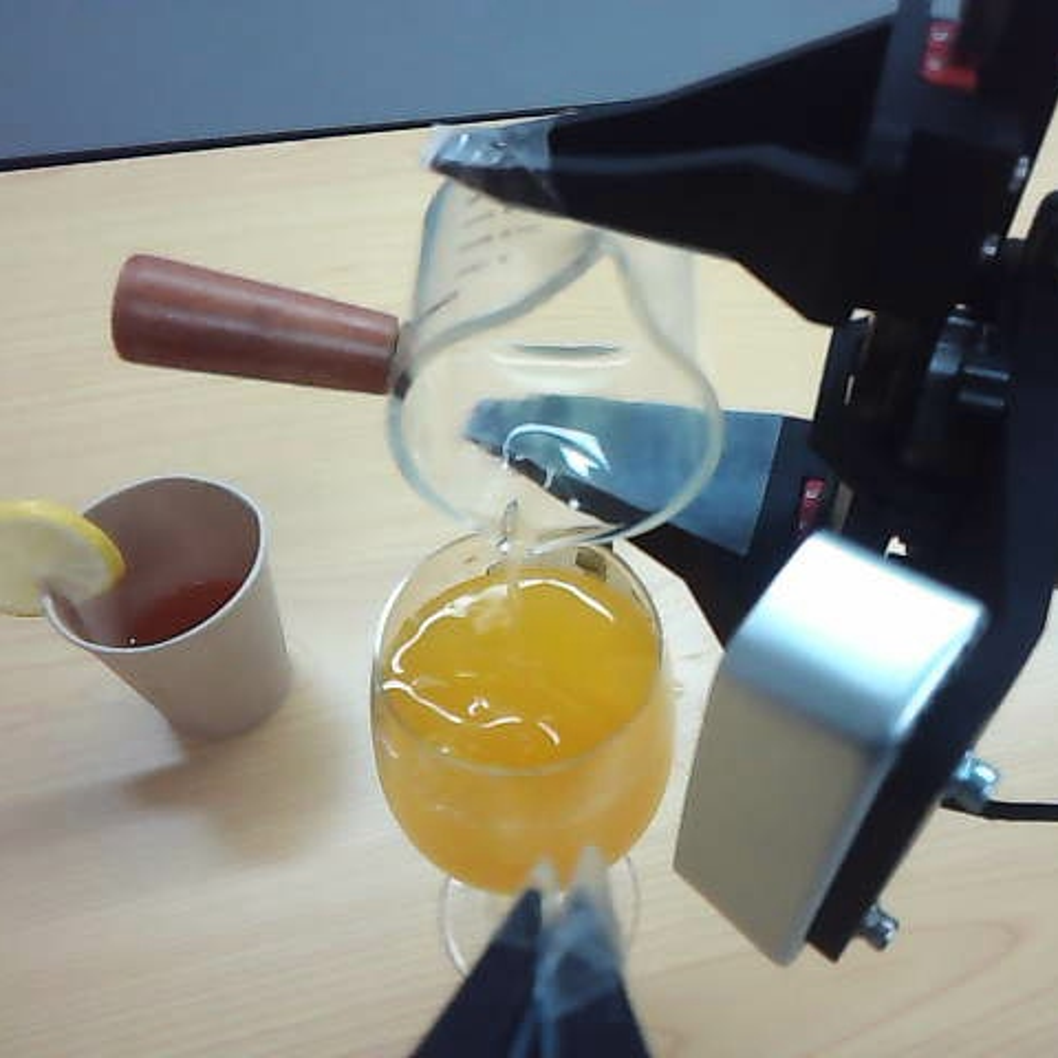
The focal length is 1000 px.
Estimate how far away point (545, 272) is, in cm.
16.1
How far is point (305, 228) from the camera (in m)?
0.612
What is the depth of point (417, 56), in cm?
181.4
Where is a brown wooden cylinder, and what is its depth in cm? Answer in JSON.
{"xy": [256, 327], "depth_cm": 17.1}
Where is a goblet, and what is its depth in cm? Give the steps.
Location: (514, 726)
Edges: (371, 715), (673, 715)
Size in pixels = 673 - 371 = 302 px
Physical size ≈ 7.0 cm
Distance = focal length · physical size / size in pixels = 1000 · 7.0 / 302 = 23.2 cm
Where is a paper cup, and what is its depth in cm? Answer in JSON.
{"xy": [181, 609], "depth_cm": 41.3}
